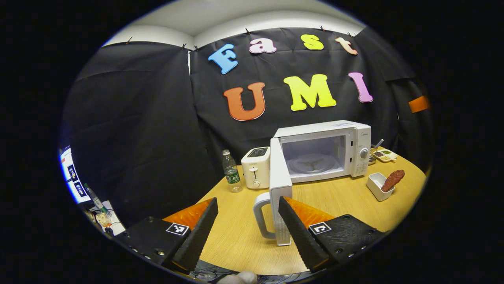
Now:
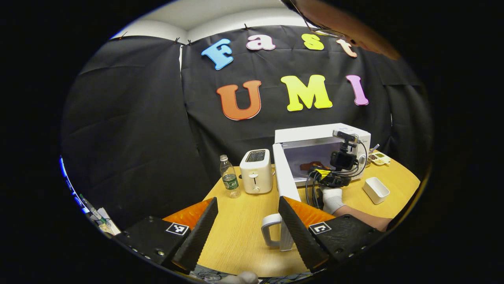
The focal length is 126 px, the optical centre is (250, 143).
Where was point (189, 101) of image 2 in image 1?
[198, 104]
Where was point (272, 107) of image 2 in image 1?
[276, 107]
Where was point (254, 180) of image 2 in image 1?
[254, 174]
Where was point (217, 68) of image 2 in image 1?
[223, 72]
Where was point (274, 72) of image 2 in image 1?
[276, 74]
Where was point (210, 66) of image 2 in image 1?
[217, 70]
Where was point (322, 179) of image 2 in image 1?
moved
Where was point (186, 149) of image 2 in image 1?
[195, 148]
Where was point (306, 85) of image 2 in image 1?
[309, 85]
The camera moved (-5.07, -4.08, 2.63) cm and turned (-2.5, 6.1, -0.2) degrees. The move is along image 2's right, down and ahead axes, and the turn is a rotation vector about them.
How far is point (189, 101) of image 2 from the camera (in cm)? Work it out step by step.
Same point in image 1: (198, 104)
Lens distortion: too large to triangulate
Depth by eye: about 73.6 cm
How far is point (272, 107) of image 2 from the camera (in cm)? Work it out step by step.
Same point in image 1: (276, 107)
Lens distortion: too large to triangulate
Depth by eye: about 76.8 cm
